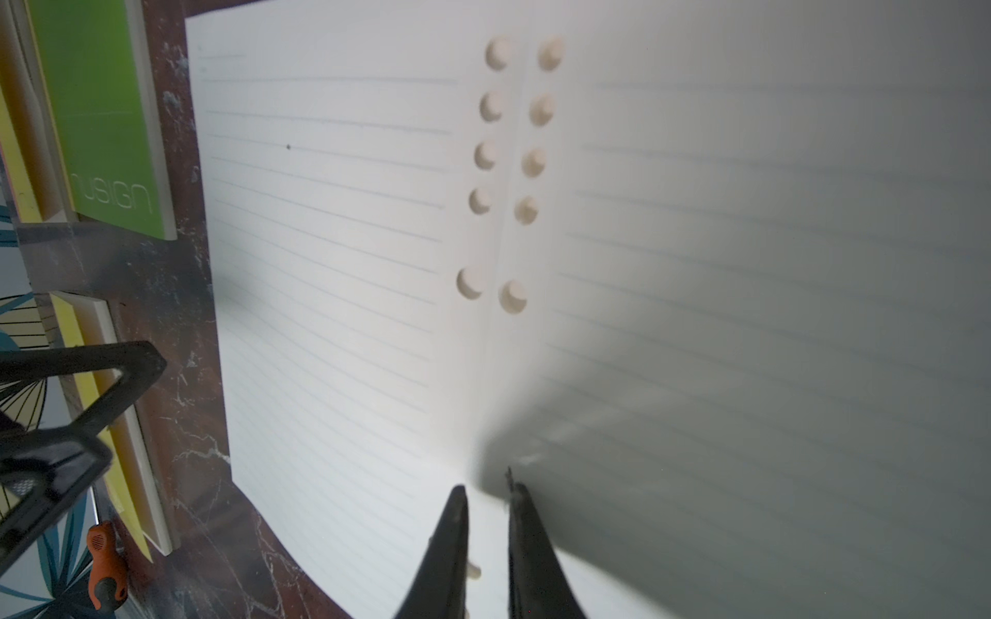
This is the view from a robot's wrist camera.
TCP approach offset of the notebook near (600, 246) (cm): 0.7
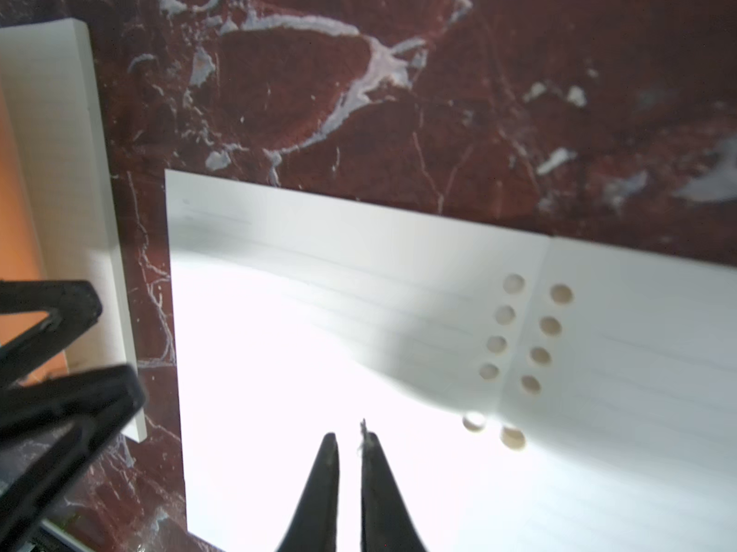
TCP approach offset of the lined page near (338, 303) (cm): 4.1
